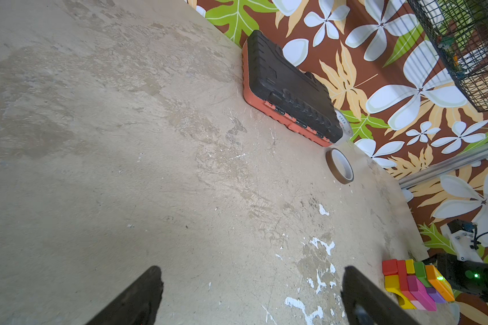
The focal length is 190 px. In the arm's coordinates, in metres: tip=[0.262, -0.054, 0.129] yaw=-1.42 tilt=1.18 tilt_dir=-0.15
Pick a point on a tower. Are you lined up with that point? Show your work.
Tower: at (416, 283)
Going straight down, the gripper lands at: (171, 297)
Offset right in the picture ≈ 0.423 m
Offset up in the picture ≈ 0.026 m
Picture right, in the arm's axes = (cos(yaw), sin(yaw)) = (cos(-1.42), sin(-1.42)) = (0.150, -0.989)
Picture up, in the arm's axes = (-sin(yaw), cos(yaw)) = (0.989, 0.150)
Move = offset right × picture right + offset up × picture up = 0.423 × (0.150, -0.989) + 0.026 × (0.989, 0.150) = (0.089, -0.414) m
Goal = tip + move = (0.262, -0.054) + (0.089, -0.414) = (0.351, -0.468) m
Length of the move = √(0.089² + (-0.414)²) = 0.423 m
Lined up (within 0.02 m)? 0.423 ≥ 0.02, so no
